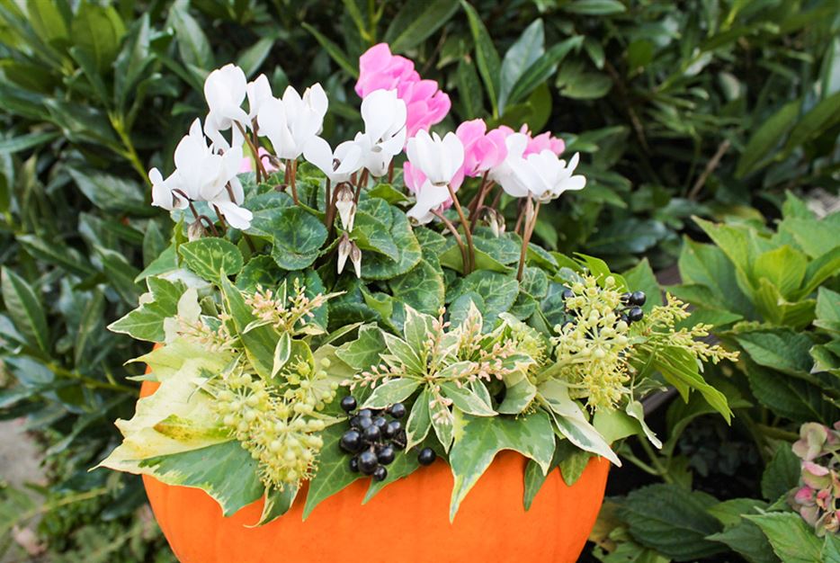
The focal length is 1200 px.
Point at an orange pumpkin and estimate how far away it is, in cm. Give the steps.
Position in the image: (393, 522)
Edge pixels: (163, 529), (598, 507)
Size in pixels = sqrt((598 - 163)^2 + (529 - 507)^2) = 436 px
Real size ≈ 24.5 cm
Distance from the camera = focal length * real size / size in pixels = 1200 * 24.5 / 436 = 67.4 cm
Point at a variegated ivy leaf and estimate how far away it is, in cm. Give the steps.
Position in the image: (185, 433)
Edge pixels: (147, 355), (227, 513)
Size in pixels = sqrt((227 - 147)^2 + (513 - 355)^2) = 177 px
Real size ≈ 9.4 cm
Distance from the camera = focal length * real size / size in pixels = 1200 * 9.4 / 177 = 63.7 cm
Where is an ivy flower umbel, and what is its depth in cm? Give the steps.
Position in the image: (594, 343)
Edge pixels: (589, 276), (598, 408)
Size in pixels = sqrt((598 - 589)^2 + (408 - 276)^2) = 132 px
Real size ≈ 7.2 cm
Distance from the camera = focal length * real size / size in pixels = 1200 * 7.2 / 132 = 65.5 cm
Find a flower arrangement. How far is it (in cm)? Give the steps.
Position in the image: (389, 314)
Edge pixels: (142, 278), (731, 354)
Size in pixels = sqrt((731 - 142)^2 + (354 - 278)^2) = 594 px
Real size ≈ 33.4 cm
Distance from the camera = focal length * real size / size in pixels = 1200 * 33.4 / 594 = 67.5 cm
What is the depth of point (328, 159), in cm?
65.4
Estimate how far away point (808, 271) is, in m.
0.884
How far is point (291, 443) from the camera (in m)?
0.587
